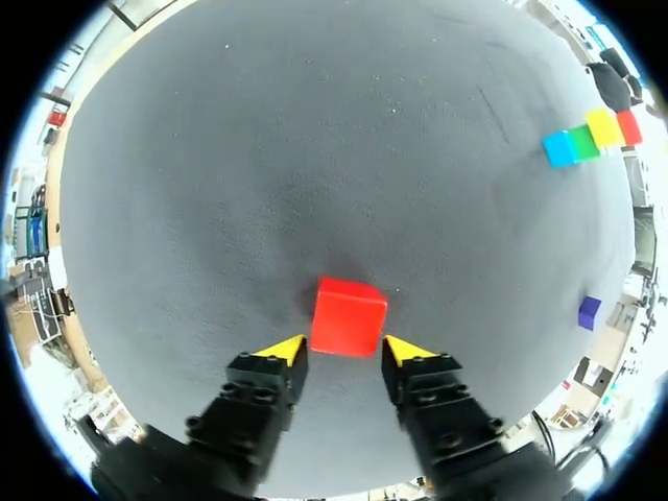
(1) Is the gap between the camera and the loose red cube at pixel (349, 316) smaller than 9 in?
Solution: Yes.
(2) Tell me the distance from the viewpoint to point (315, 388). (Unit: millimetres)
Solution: Maybe 123 mm.
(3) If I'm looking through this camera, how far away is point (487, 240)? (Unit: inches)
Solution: 4.8 in from the camera.
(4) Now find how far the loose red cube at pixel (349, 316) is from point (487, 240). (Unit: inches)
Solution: 4.1 in
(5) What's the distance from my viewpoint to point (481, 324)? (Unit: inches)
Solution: Point (481, 324) sits about 5.0 in away.
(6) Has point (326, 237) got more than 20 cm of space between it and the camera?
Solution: No.
